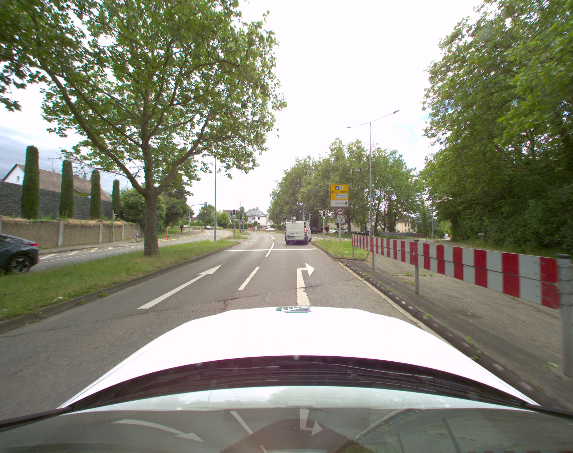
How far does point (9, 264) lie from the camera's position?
24.6ft

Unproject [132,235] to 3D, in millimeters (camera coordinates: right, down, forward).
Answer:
(-20669, 1299, 28040)

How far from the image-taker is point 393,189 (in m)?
41.1

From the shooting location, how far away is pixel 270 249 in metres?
14.4

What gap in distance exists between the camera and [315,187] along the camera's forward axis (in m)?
35.9

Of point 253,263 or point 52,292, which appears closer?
point 52,292

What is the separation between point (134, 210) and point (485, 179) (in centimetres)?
3939

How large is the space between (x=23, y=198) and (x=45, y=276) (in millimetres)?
18101

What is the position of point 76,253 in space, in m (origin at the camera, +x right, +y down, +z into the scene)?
(-15.65, 2.01, 15.70)

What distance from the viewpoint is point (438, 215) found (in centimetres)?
3240

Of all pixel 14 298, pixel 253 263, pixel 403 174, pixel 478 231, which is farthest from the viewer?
pixel 403 174

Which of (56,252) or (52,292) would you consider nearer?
(52,292)

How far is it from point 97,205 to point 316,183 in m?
32.1

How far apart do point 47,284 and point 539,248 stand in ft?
68.3

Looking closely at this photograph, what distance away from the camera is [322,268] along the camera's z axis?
7844 mm

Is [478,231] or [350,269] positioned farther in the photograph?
[478,231]

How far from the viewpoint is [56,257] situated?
9.20 m

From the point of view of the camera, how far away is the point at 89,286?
16.9 feet

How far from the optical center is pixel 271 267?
8.28 m

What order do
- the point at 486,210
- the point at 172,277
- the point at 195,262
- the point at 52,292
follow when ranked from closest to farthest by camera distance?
the point at 52,292, the point at 172,277, the point at 195,262, the point at 486,210

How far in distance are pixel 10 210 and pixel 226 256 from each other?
1922cm

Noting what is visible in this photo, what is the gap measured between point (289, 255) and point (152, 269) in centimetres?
620

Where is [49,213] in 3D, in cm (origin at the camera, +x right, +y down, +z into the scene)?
(-2236, -109, 1989)
